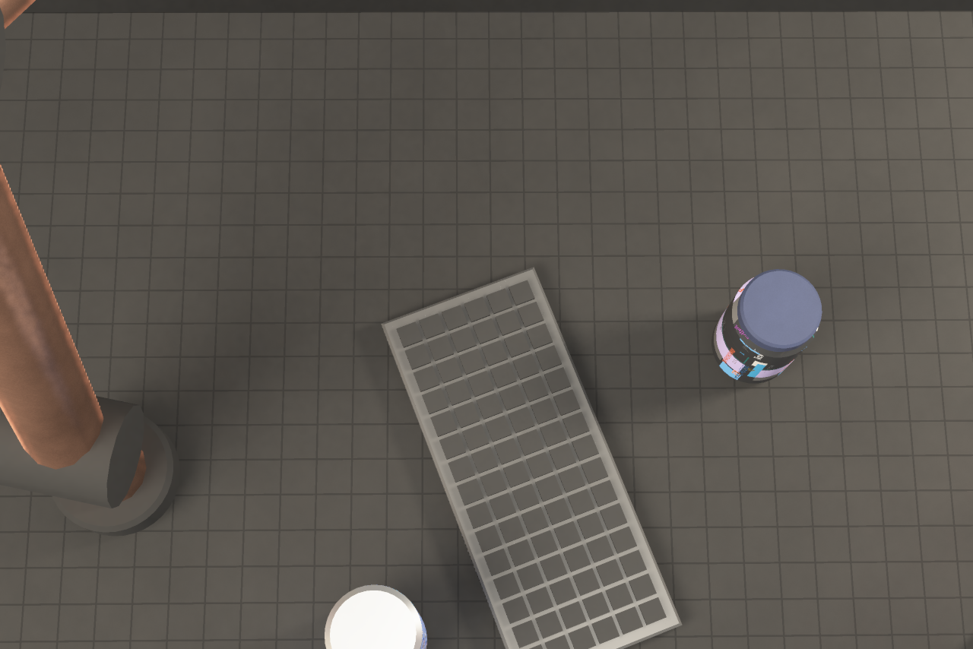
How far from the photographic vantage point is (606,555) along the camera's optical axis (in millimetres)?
1075

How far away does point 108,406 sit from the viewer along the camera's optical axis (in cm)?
94.9

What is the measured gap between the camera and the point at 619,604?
1066 millimetres

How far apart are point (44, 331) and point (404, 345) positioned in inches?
14.52

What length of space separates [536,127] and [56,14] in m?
0.416

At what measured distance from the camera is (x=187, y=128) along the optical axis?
1175 mm

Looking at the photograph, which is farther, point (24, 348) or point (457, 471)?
point (457, 471)

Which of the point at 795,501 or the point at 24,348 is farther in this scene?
the point at 795,501

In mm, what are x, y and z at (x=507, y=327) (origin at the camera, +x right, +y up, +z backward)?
(16, -3, -1119)

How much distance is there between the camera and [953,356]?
1.135 m

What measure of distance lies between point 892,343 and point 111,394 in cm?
62.2

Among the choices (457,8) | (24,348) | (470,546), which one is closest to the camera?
(24,348)

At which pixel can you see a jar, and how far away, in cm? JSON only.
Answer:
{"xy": [766, 326], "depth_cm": 101.9}

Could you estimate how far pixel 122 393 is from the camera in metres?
1.119

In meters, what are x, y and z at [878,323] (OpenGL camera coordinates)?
(0.315, 0.001, -1.141)

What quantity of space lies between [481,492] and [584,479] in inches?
3.14

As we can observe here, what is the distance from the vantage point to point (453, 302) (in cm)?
112.7

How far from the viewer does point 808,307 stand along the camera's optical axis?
1023mm
